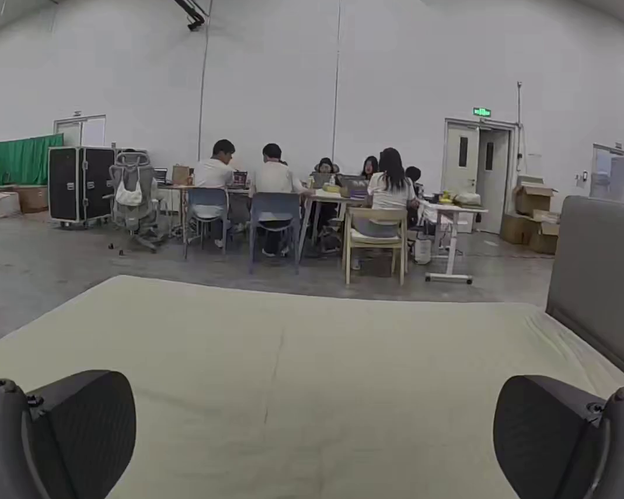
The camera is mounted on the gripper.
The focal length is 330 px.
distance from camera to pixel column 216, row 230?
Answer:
400.5 cm.
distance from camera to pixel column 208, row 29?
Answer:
540.1 cm.
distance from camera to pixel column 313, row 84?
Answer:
555.0 cm.
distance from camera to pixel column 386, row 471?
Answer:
53.5 cm.
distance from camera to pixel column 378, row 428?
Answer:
65.8 cm.
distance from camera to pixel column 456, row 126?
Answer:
559.2 cm.
